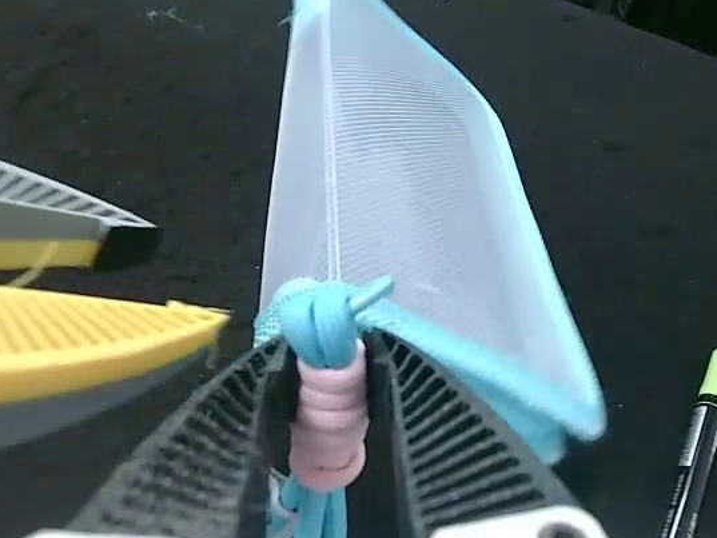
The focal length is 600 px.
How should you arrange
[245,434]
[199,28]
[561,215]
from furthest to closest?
[199,28], [561,215], [245,434]

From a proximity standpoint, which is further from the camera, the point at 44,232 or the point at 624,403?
the point at 624,403

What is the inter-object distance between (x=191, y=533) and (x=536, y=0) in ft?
1.49

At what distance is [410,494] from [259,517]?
0.083 feet

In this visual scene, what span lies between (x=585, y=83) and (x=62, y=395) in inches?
14.14

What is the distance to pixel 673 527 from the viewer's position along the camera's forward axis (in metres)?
0.21

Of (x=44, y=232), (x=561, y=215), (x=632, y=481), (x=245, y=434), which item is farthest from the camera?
(x=561, y=215)

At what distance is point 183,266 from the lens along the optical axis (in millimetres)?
277

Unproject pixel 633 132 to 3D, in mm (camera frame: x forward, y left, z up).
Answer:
(348, -159, 79)

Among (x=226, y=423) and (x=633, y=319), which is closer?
(x=226, y=423)

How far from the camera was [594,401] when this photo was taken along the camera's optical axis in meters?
0.24

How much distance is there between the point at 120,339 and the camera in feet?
0.39

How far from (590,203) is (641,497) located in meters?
0.15

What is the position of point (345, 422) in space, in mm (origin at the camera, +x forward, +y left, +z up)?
(126, 3, -32)

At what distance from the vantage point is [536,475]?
0.09 metres

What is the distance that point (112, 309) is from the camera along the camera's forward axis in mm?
125

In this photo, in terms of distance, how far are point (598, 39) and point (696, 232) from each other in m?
0.18

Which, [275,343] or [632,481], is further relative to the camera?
[632,481]

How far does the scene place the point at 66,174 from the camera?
12.26 inches

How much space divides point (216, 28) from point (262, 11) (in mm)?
37

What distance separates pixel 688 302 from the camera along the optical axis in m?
0.27

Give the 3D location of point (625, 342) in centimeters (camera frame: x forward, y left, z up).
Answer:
(25.9, -11.5, -3.2)

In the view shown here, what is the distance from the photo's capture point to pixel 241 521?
0.279ft
